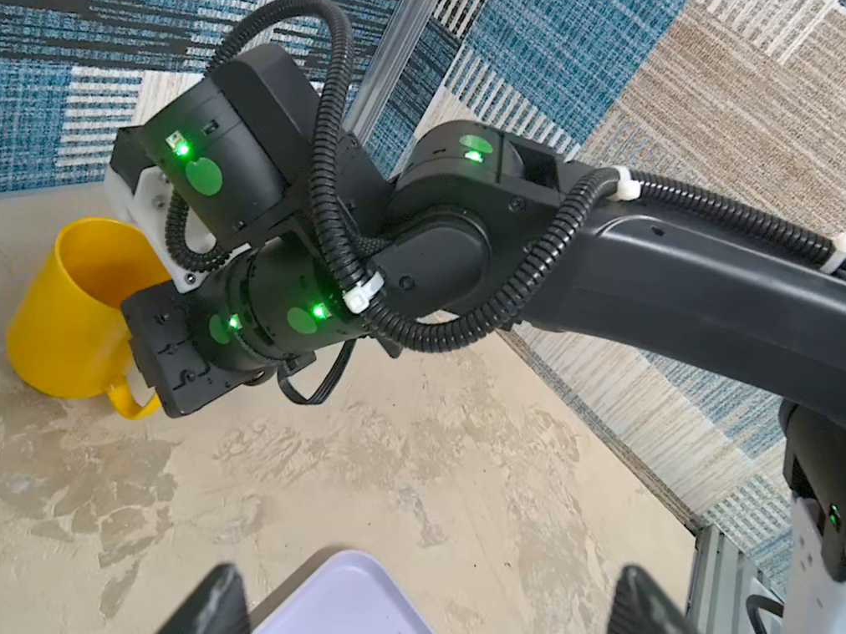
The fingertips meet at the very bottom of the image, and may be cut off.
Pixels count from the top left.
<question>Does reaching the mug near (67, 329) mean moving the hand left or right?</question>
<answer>Left, that's it.</answer>
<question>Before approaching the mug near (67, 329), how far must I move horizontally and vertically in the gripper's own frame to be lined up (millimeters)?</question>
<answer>Go 230 millimeters left and 96 millimeters down.</answer>
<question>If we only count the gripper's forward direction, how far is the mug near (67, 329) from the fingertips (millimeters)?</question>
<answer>Around 236 millimeters forward.</answer>
